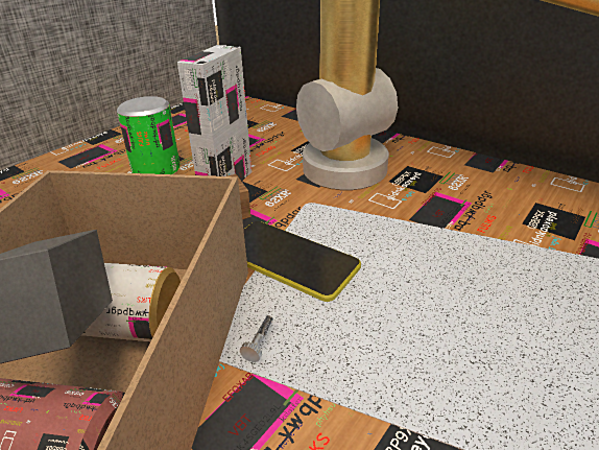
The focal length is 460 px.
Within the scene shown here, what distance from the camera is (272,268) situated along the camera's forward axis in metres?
0.498

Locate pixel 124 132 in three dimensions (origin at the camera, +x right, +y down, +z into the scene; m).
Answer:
(-0.250, -0.133, 0.642)

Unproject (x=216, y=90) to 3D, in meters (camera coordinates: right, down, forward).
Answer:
(-0.104, -0.168, 0.562)

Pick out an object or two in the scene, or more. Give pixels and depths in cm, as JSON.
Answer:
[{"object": "box", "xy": [216, 112], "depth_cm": 57.3}, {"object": "can", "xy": [149, 136], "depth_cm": 63.9}, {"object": "block", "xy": [37, 297], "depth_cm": 28.0}, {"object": "phone", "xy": [298, 261], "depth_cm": 50.7}]

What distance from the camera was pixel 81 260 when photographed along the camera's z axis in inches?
13.15

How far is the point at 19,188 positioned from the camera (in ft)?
2.222

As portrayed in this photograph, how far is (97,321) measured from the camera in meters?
0.394

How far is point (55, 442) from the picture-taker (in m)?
0.274

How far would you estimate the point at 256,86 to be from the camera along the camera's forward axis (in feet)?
3.311

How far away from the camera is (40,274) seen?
0.279 metres

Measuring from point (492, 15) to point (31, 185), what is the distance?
2.088 feet

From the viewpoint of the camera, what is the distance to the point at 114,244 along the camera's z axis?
0.502 metres

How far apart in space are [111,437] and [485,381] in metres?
0.292

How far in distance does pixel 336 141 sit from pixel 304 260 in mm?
179
